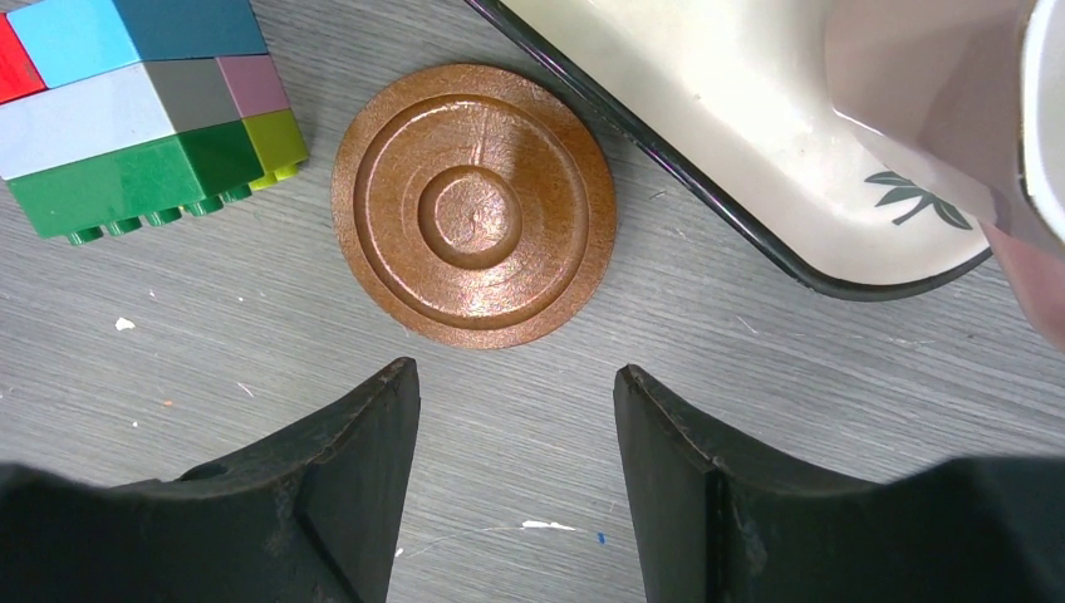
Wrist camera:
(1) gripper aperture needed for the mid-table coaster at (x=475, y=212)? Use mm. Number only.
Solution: 107
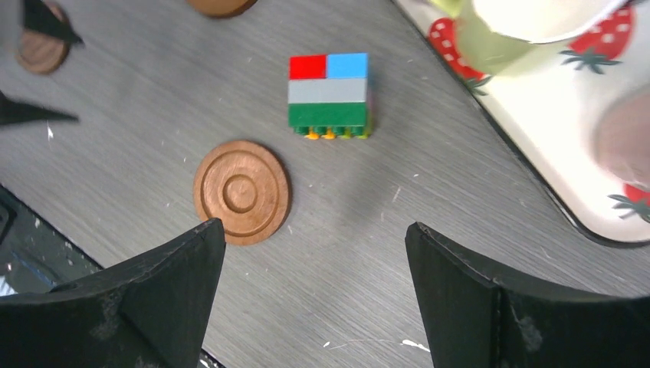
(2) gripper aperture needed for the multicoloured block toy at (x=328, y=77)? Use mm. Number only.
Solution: 66
